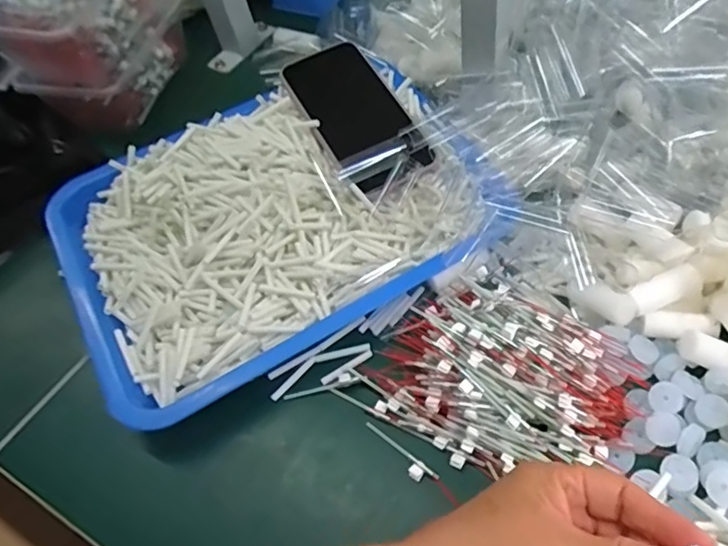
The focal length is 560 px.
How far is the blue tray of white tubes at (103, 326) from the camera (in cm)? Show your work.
Edge pixels: (134, 429), (472, 239)
Actual size ~ 31.2 cm
Size in the image = sqrt((472 - 134)**2 + (429 - 239)**2) = 388 px
Distance from the camera = focal length * actual size / size in the image = 560 * 31.2 / 388 = 45.0 cm
